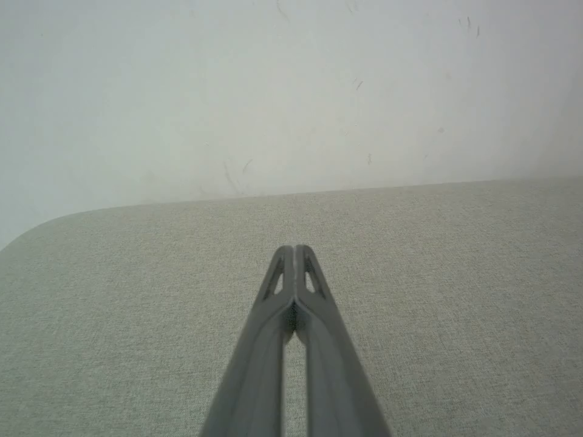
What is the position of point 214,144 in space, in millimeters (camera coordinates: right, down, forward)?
(-139, -133, 543)

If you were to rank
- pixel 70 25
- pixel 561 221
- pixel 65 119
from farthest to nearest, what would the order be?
1. pixel 65 119
2. pixel 70 25
3. pixel 561 221

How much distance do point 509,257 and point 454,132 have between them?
335 mm

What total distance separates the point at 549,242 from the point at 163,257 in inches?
15.52

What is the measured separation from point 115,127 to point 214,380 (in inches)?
19.14

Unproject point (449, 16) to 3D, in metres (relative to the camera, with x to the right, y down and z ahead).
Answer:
(0.232, -0.298, 0.416)

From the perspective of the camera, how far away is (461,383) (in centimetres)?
18.4

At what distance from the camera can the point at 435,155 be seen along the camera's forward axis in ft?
1.816

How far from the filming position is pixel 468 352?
19.9cm

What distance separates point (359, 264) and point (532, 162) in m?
0.530

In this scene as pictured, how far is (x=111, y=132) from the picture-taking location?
0.525 metres

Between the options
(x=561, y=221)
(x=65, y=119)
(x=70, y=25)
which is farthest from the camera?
(x=65, y=119)

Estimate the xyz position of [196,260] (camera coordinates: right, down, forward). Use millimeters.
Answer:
(-96, 42, 309)

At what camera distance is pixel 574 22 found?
1.378 ft

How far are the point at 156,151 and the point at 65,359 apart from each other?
1.316 feet

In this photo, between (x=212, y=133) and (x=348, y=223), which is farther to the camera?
(x=212, y=133)

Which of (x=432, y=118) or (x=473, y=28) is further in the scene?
(x=432, y=118)

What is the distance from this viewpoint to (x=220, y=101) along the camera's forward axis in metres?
0.494

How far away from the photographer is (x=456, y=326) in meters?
0.216

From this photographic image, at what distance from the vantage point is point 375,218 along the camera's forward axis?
351 millimetres

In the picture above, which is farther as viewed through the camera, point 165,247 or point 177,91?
point 177,91

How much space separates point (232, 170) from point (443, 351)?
1.537ft

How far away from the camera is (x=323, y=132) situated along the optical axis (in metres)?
0.528
